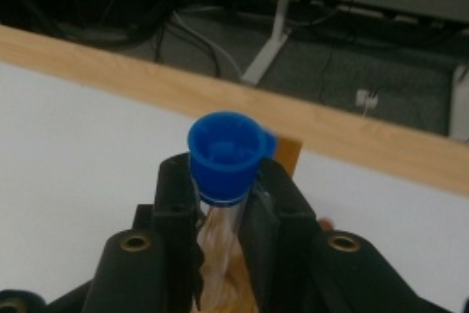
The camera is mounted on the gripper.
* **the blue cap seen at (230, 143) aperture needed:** 1.8 cm
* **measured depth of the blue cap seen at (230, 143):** 9.0 cm
